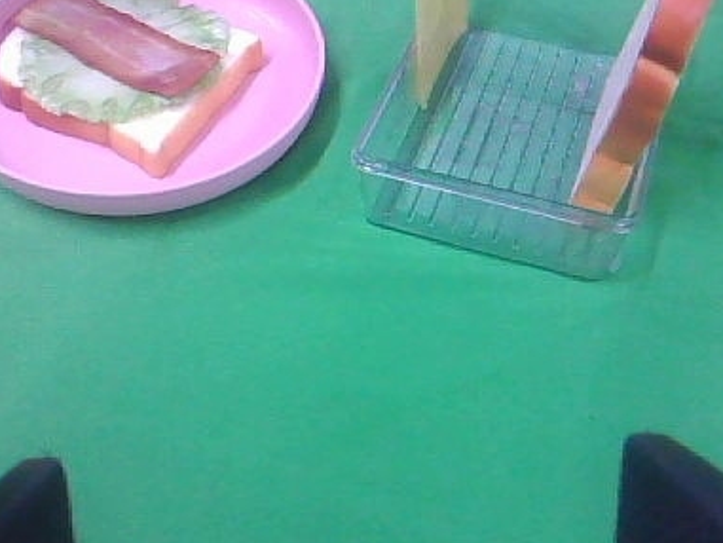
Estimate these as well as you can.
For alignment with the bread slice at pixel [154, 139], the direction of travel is left.
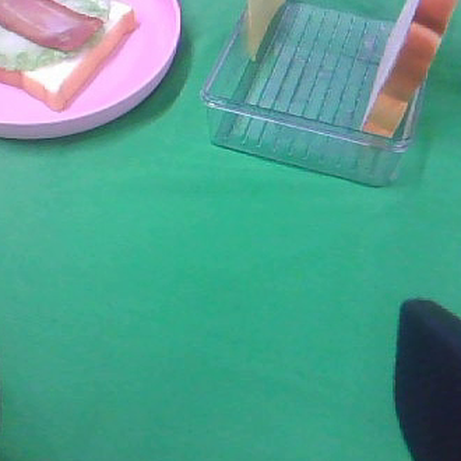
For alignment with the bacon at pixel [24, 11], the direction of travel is left.
